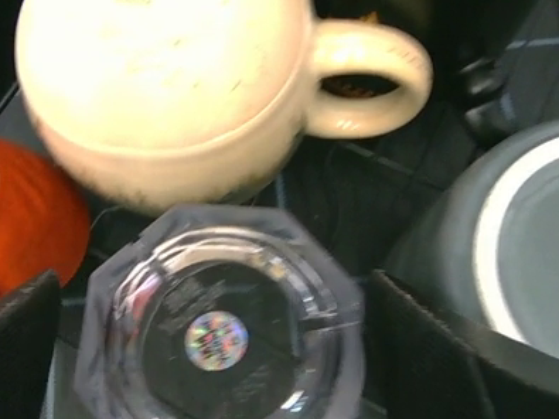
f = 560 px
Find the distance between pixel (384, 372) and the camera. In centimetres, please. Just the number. 13.9
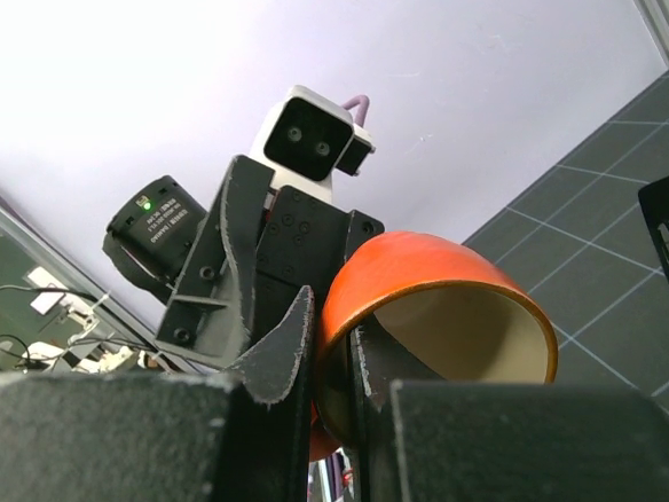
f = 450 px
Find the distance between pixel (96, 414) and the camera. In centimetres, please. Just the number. 3.3
